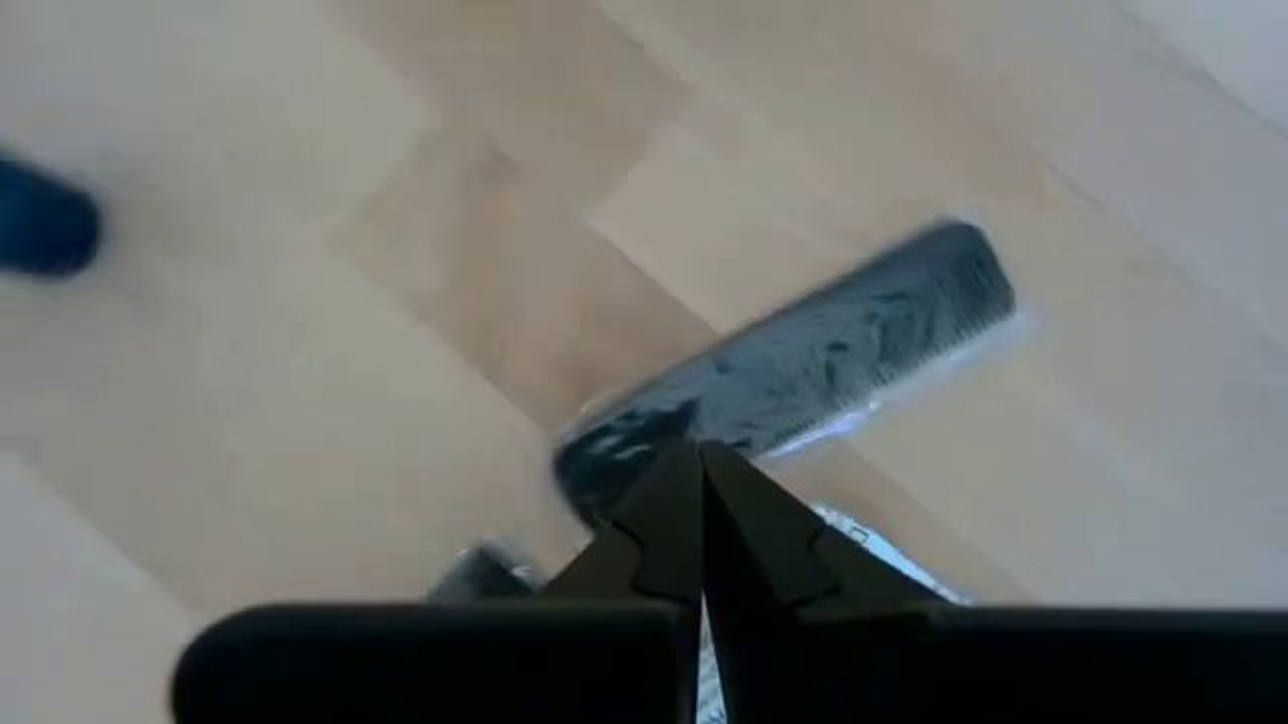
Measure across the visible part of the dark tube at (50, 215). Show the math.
Actual size ≈ 2.5 cm
Opposite edges: (50, 175), (50, 278)
Size in pixels = 278 - 175 = 103 px
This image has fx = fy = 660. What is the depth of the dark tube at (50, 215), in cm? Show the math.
Distance from the camera = focal length × actual size / size in pixels = 660 × 2.5 / 103 = 16.0 cm
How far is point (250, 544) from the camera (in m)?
0.165
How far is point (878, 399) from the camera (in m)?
0.168
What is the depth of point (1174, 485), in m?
0.166
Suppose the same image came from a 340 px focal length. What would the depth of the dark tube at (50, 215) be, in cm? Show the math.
Distance from the camera = focal length × actual size / size in pixels = 340 × 2.5 / 103 = 8.3 cm
